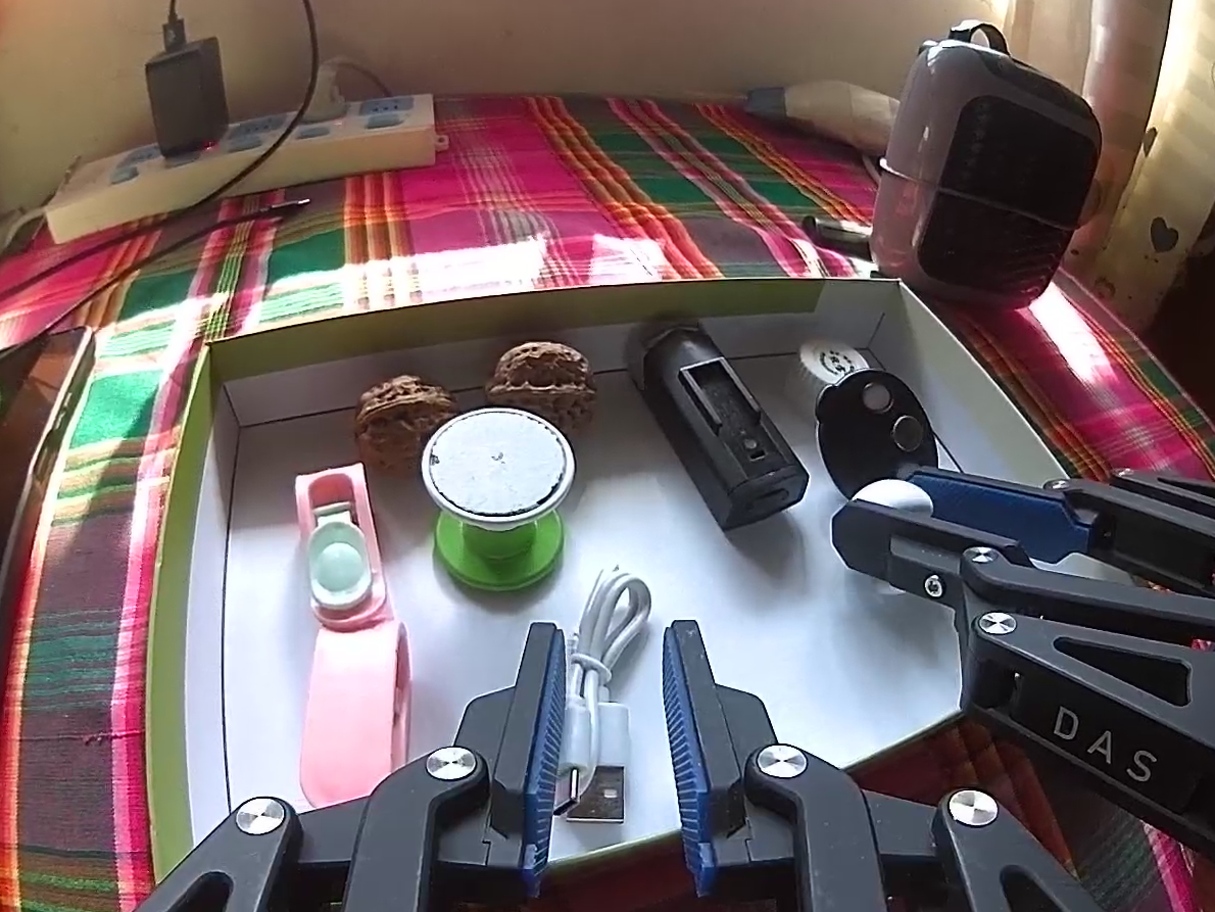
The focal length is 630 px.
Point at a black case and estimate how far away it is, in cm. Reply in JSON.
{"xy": [719, 429], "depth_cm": 16.8}
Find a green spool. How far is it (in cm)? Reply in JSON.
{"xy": [498, 501], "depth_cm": 13.0}
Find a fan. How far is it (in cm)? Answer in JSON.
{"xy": [984, 163], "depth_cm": 21.8}
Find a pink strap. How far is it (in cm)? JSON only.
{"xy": [351, 623], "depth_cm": 11.9}
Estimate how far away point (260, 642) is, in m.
0.132
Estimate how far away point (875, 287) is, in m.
0.212
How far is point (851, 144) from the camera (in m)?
0.415
